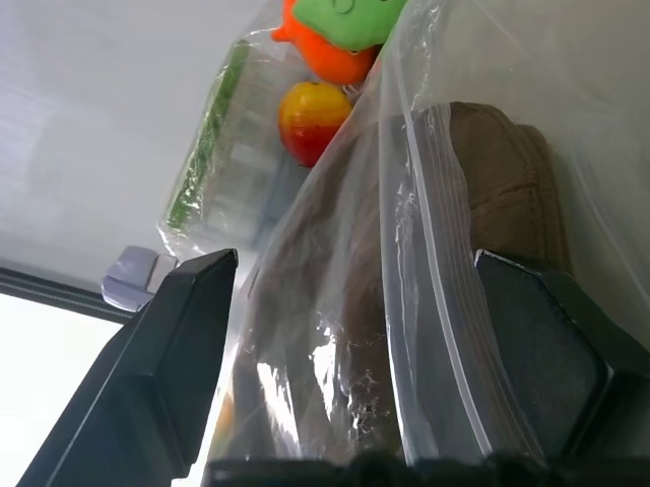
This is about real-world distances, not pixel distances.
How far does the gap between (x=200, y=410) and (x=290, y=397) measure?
62 millimetres

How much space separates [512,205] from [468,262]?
0.065ft

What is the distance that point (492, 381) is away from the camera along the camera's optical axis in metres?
0.089

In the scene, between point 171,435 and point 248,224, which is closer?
point 171,435

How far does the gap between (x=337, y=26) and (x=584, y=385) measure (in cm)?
30.0

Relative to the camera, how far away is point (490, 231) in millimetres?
107

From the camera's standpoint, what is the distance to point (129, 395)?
0.201 ft

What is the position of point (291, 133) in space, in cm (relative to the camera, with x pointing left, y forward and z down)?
(2.7, 33.5, -9.3)

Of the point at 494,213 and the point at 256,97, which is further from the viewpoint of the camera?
the point at 256,97

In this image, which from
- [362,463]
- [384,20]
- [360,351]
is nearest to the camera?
[362,463]

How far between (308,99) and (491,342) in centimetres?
27.5

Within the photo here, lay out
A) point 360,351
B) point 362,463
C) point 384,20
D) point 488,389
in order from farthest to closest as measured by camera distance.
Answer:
1. point 384,20
2. point 360,351
3. point 488,389
4. point 362,463

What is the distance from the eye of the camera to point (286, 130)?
0.336 m

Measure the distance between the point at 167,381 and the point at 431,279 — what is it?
0.071 m

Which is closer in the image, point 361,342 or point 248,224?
point 361,342

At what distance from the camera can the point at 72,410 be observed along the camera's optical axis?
58 millimetres

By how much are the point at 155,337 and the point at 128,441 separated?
0.054ft

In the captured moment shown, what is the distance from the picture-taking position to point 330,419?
0.392 ft

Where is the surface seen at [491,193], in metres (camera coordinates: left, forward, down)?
(-0.047, 0.111, -0.014)

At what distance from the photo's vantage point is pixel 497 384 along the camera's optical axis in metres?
0.088

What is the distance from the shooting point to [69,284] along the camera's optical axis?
0.628 meters

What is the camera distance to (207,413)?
0.083 m

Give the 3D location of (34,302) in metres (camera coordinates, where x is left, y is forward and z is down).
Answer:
(0.462, 0.631, 0.093)
